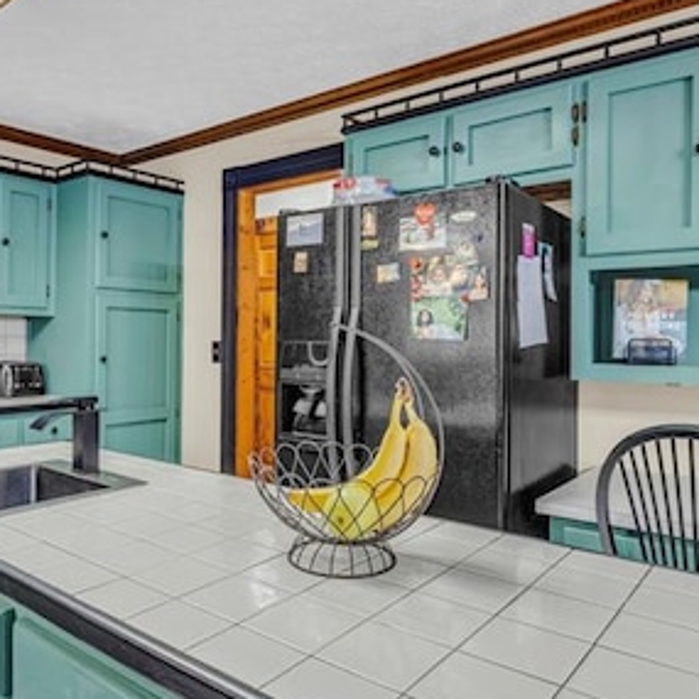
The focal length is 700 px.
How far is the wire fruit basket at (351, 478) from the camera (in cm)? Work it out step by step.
Edges: (413, 366), (291, 565)
Physical size ≈ 35.4 cm
Apparent size = √((413 - 291)² + (565 - 366)²) = 233 px
Depth = focal length × physical size / apparent size = 700 × 35.4 / 233 = 106.4 cm
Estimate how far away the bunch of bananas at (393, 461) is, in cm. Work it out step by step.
Edges: (290, 505), (412, 385)
Physical size ≈ 25.7 cm
Apparent size = √((412 - 290)² + (505 - 385)²) = 171 px
Depth = focal length × physical size / apparent size = 700 × 25.7 / 171 = 105.2 cm
